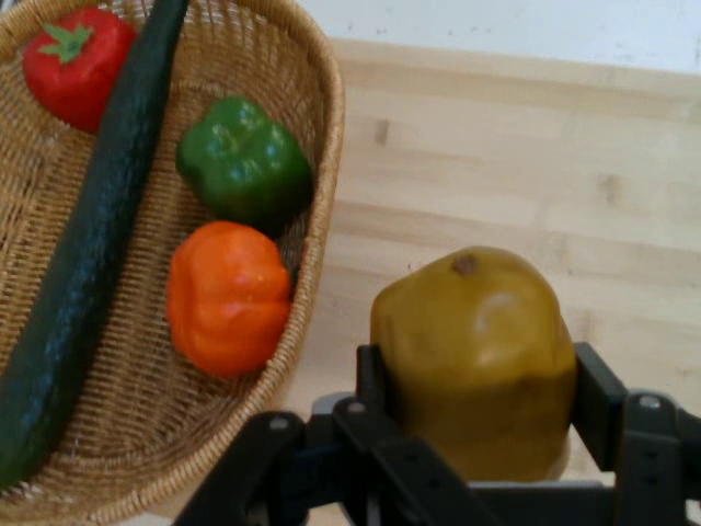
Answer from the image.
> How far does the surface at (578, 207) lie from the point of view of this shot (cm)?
The z-distance from the camera to the surface at (578, 207) is 41.7 centimetres.
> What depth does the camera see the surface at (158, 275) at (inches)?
The camera is separated from the surface at (158, 275) by 16.5 inches.
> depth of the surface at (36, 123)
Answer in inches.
The depth of the surface at (36, 123) is 18.4 inches.
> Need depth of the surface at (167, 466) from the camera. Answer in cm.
In camera coordinates, the surface at (167, 466) has a depth of 35.7 centimetres.
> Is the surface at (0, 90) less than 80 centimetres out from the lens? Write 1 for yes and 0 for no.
1
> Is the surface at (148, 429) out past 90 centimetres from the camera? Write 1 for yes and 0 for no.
0
